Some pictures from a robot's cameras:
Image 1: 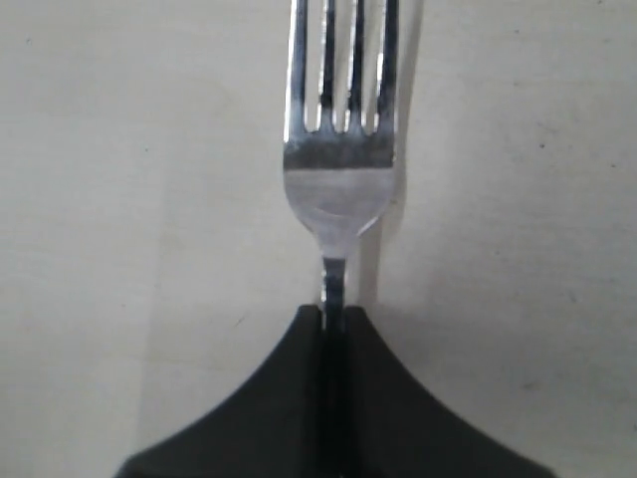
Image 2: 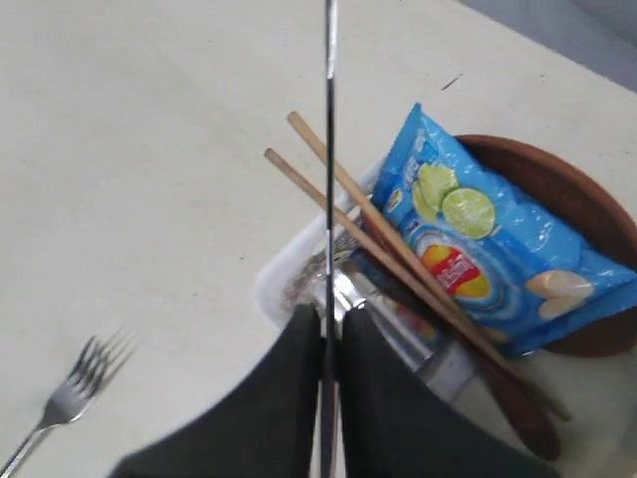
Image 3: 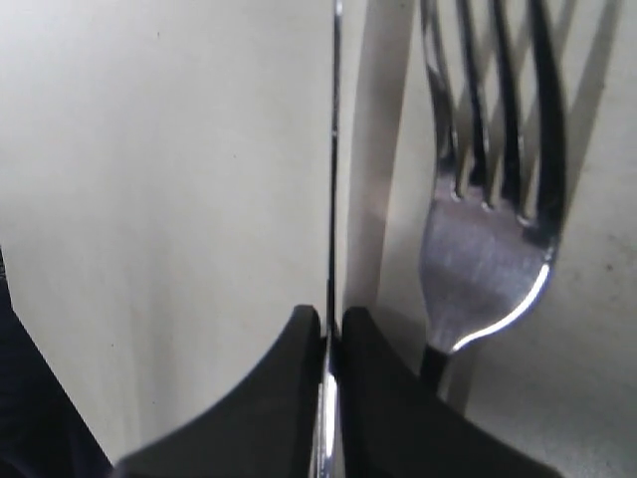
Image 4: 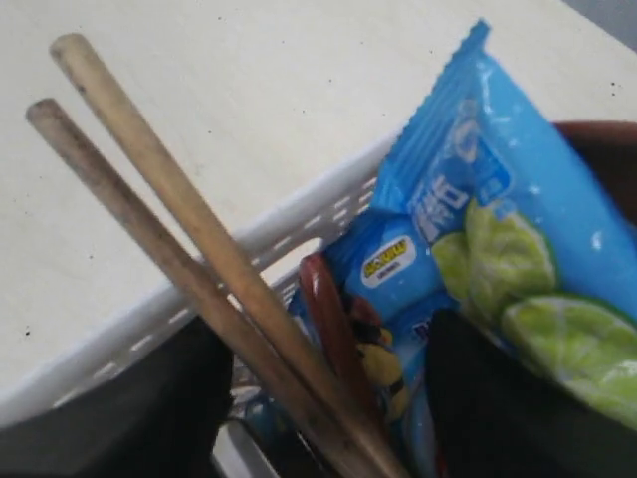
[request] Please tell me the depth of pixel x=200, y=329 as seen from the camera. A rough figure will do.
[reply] 10 cm
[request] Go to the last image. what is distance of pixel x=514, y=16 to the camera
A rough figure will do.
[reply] 24 cm
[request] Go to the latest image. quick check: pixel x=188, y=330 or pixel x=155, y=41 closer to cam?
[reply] pixel x=188, y=330
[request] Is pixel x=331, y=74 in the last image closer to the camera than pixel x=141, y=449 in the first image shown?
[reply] no
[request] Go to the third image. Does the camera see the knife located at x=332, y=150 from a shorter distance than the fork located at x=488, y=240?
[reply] no
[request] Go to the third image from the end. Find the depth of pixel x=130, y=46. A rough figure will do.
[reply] 43 cm
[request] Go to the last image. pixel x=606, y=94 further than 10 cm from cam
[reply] yes
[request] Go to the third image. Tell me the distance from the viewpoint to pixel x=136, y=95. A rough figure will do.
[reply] 20 cm
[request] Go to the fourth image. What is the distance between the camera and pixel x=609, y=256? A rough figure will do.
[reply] 7 cm
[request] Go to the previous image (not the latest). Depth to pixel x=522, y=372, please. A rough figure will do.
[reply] 10 cm
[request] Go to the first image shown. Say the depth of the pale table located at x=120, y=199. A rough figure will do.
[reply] 15 cm
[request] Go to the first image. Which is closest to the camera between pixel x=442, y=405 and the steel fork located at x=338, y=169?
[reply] pixel x=442, y=405
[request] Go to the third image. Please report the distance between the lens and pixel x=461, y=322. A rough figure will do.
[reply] 10 cm
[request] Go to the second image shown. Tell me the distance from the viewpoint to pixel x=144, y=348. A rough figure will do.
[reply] 35 cm
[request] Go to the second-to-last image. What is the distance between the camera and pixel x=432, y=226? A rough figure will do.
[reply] 10 cm
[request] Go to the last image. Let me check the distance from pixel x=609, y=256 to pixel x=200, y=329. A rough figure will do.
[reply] 7 cm
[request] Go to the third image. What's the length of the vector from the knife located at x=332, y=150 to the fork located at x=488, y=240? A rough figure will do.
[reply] 4 cm
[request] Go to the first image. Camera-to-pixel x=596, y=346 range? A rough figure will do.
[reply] 11 cm
